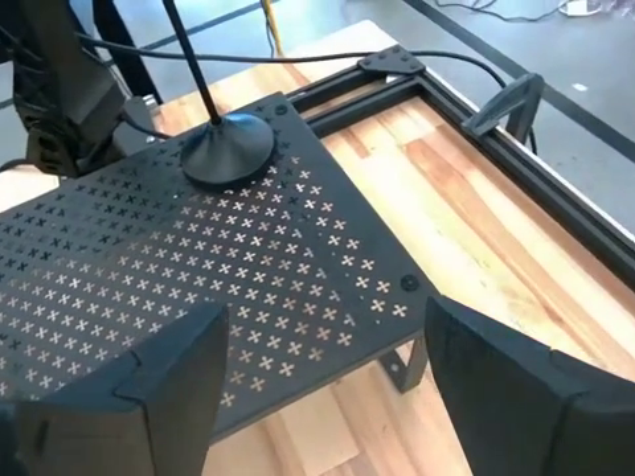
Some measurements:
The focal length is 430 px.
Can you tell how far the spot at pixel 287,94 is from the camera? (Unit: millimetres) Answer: 520 mm.
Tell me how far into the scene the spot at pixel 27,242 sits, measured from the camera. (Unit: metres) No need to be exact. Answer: 0.28 m.
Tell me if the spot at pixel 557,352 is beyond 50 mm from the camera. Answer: Yes.
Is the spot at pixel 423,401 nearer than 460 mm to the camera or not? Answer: Yes.
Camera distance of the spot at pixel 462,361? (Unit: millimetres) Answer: 89 mm.
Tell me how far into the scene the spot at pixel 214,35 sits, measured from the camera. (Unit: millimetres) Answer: 2285 mm.
